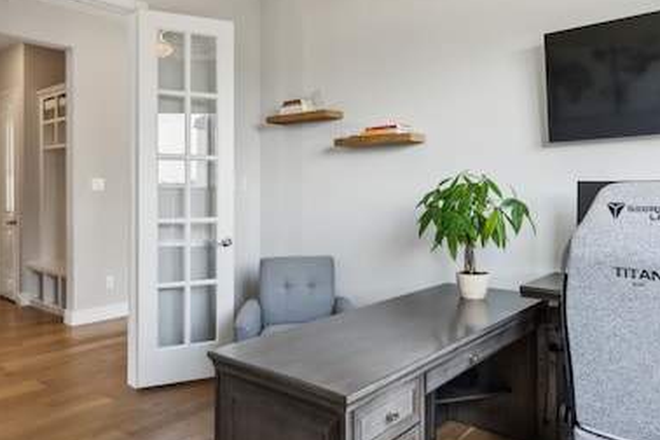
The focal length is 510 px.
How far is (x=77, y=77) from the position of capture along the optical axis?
4744 mm

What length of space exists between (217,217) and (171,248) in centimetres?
35

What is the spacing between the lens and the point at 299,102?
345 cm

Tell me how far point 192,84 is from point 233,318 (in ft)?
5.25

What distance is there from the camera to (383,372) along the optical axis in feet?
4.81

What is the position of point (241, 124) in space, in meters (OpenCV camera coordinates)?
(-0.65, -0.72, 3.85)

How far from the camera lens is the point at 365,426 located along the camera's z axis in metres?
1.40

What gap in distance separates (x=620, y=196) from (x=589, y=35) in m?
1.23

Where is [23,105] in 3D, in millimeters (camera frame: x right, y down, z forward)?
(-3169, -1202, 5455)

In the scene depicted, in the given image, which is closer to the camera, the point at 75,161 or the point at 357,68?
the point at 357,68

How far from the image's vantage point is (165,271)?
338 cm

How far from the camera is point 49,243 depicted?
5.50m

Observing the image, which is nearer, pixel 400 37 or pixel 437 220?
pixel 437 220

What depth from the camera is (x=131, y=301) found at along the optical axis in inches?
130

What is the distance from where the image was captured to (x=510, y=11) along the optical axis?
2614 mm

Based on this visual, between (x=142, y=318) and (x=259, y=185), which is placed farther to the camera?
(x=259, y=185)

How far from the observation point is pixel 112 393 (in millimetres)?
3236

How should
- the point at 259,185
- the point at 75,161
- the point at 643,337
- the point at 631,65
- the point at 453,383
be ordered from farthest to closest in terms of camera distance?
the point at 75,161, the point at 259,185, the point at 453,383, the point at 631,65, the point at 643,337

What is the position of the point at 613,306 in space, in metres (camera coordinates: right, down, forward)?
(0.82, 0.25, 1.45)

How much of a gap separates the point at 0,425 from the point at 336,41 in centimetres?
294

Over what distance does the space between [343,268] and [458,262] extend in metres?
0.87

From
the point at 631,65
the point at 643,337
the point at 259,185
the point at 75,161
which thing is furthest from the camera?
the point at 75,161

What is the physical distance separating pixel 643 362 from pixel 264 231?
2902 millimetres
